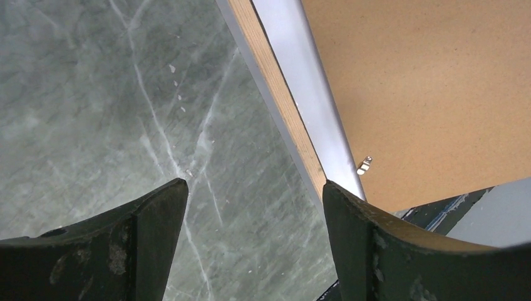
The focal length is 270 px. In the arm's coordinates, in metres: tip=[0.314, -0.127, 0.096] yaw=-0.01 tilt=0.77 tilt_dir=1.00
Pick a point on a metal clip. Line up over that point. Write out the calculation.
Metal clip: pixel (366, 164)
Spot straight below the gripper: (210, 149)
Offset right in the image ~ 0.156 m
Offset up in the image ~ -0.027 m
Image right, in the arm's axes = (cos(yaw), sin(yaw)) = (cos(-0.01), sin(-0.01)) = (1.000, -0.010)
Image up, in the arm's axes = (-sin(yaw), cos(yaw)) = (0.010, 1.000)
Move = offset right * image right + offset up * image up = 0.156 * (1.000, -0.010) + (-0.027) * (0.010, 1.000) = (0.156, -0.029) m
Goal = tip + move = (0.314, -0.127) + (0.156, -0.029) = (0.470, -0.156) m
Length of the move = sqrt(0.156**2 + (-0.029)**2) = 0.159 m
Lined up before the move (within 0.02 m)? 0.159 >= 0.02, so no
